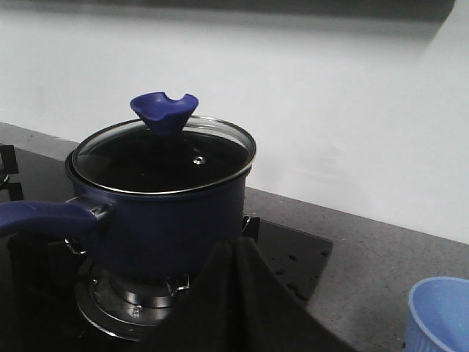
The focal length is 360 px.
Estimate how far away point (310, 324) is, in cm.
6.9
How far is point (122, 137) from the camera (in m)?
0.352
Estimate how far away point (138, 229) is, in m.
0.280
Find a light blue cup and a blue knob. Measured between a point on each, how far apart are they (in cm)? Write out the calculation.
Light blue cup: at (440, 316), depth ≈ 26.1 cm
Blue knob: at (165, 111), depth ≈ 32.7 cm
Offset in the image plane ≈ 26.5 cm
Depth offset = 32.7 − 26.1 = 6.6 cm
Distance = √(offset in the image plane² + depth offset²) = √(26.5² + 6.6²) = 27.3 cm
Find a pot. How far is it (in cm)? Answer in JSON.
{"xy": [169, 221], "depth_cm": 27.9}
